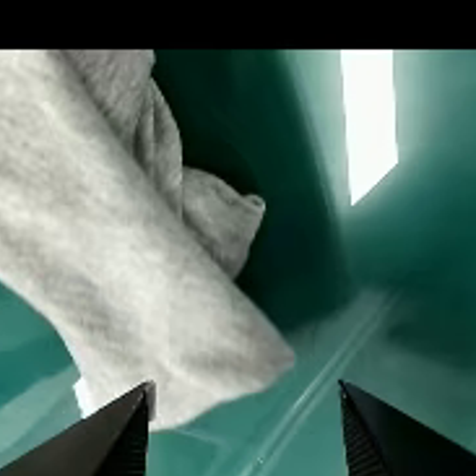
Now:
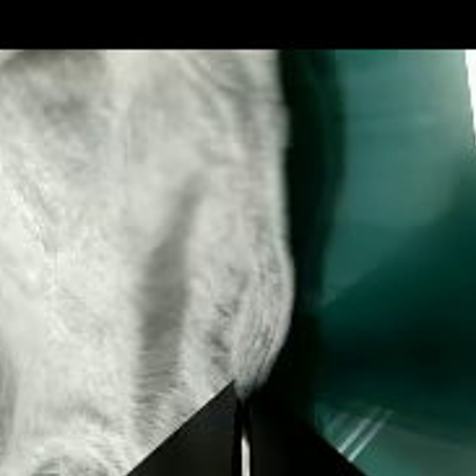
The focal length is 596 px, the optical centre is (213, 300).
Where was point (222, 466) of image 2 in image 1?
on the gripper
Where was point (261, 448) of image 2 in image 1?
on the gripper
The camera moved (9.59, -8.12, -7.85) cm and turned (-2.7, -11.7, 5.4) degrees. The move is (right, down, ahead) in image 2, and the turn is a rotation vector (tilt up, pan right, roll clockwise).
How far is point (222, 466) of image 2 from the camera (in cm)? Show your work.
Match in image 1: it moves with the camera, so can't triangulate
Depth by eye ≈ 13.8 cm
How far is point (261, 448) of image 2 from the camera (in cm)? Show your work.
Match in image 1: it moves with the camera, so can't triangulate
Depth by eye ≈ 14.7 cm
